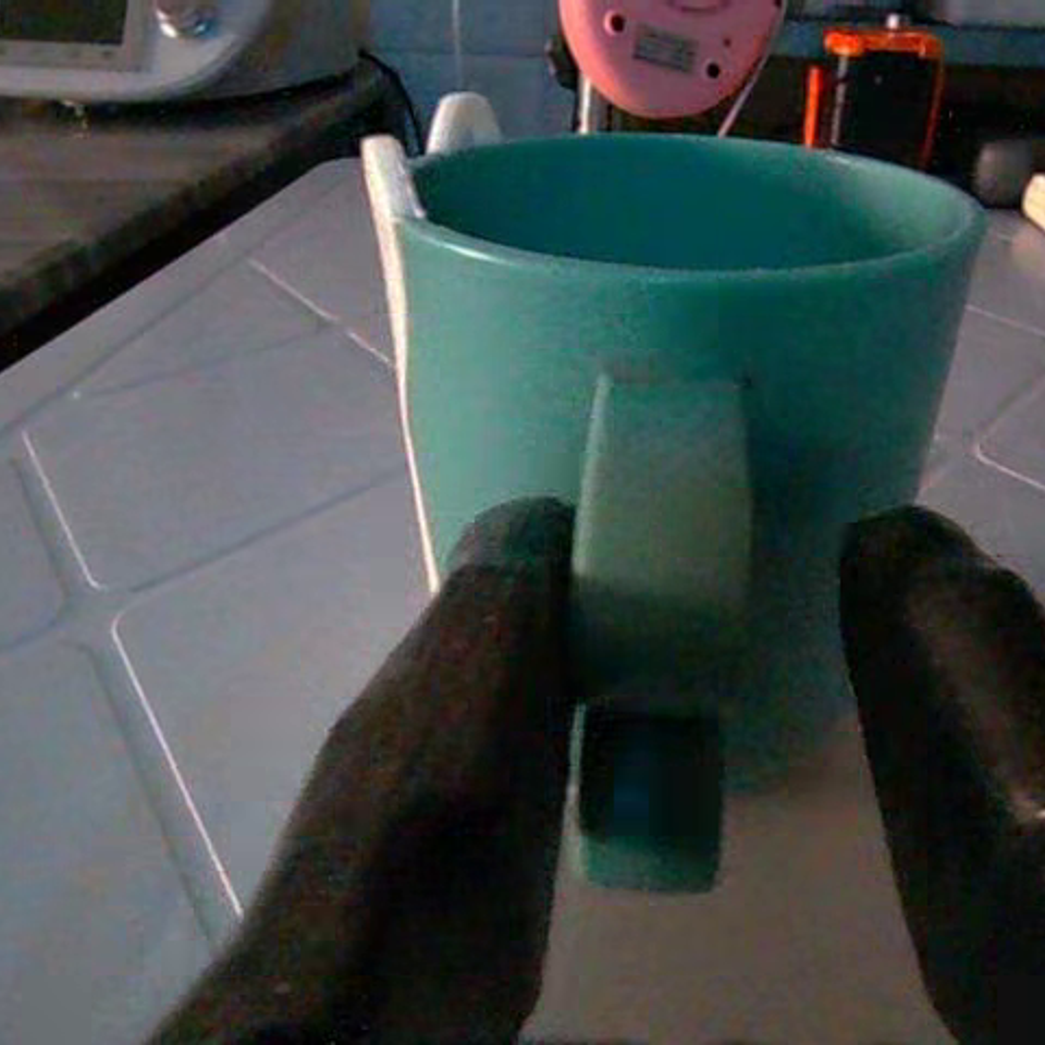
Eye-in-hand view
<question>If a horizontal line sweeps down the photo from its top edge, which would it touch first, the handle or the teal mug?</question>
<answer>the teal mug</answer>
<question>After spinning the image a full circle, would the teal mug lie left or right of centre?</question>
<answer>right</answer>
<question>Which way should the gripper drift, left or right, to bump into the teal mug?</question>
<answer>right</answer>
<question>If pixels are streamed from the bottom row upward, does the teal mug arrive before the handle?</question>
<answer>no</answer>
